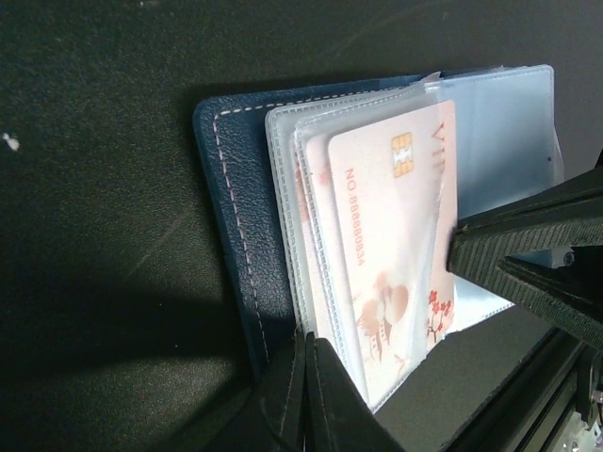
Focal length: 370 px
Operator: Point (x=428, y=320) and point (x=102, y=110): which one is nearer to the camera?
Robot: Point (x=102, y=110).
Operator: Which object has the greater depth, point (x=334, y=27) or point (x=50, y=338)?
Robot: Point (x=334, y=27).
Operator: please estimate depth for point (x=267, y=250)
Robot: 8.6 centimeters.
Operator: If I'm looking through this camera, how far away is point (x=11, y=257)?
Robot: 6.0 centimeters.
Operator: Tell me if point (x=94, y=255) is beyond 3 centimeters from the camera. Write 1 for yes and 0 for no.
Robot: 1
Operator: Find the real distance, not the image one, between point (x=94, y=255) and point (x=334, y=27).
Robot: 8.6 centimeters.
